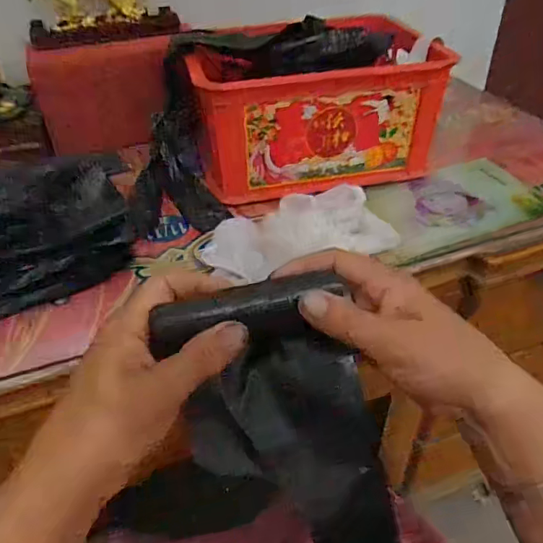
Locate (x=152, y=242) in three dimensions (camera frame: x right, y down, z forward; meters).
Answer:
(-0.136, -0.033, 0.558)

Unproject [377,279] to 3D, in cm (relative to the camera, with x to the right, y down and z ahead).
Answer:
(6.1, 0.4, 28.1)

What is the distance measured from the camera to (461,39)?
3.445ft

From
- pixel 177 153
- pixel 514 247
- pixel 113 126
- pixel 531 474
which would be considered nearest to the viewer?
pixel 531 474

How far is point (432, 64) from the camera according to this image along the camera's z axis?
543 mm

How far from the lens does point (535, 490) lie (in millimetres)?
266

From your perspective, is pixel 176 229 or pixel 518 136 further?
pixel 518 136

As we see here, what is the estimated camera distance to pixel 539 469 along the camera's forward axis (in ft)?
0.856

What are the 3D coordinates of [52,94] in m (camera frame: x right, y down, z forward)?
(-0.296, -0.239, 0.659)

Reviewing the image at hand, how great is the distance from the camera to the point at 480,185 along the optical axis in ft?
2.126

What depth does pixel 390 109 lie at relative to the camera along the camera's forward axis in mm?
579

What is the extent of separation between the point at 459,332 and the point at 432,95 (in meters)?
0.395

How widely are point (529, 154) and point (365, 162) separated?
0.290 meters

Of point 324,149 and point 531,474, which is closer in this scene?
point 531,474

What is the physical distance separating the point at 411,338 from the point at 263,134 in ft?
1.202

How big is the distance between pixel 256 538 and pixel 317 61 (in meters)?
0.560

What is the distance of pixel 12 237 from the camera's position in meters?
0.496

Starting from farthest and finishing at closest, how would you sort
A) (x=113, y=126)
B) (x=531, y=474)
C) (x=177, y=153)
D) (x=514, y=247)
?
1. (x=113, y=126)
2. (x=177, y=153)
3. (x=514, y=247)
4. (x=531, y=474)

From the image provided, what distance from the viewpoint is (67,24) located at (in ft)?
2.227

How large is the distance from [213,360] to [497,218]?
45.9 centimetres

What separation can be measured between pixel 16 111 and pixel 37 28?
126 millimetres

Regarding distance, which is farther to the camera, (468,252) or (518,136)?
(518,136)

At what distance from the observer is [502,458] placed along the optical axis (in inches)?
10.71
